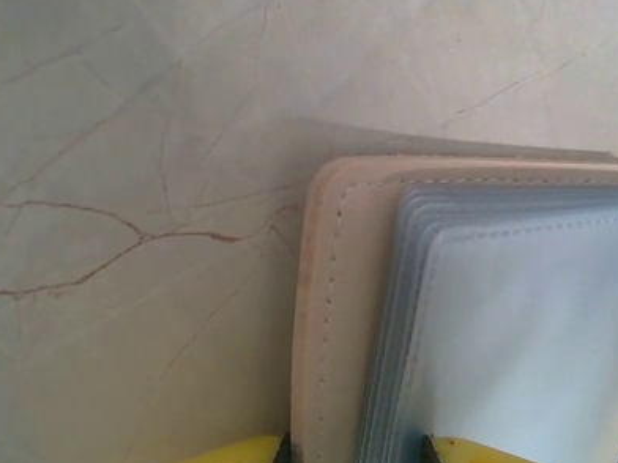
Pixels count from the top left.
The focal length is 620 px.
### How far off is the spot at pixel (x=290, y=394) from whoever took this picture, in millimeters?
94 millimeters

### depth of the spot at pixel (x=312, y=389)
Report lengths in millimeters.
91 millimeters

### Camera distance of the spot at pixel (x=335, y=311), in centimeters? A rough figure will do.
9 centimeters

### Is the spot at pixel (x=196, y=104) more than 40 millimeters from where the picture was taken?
yep

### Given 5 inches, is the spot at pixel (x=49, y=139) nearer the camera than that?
yep

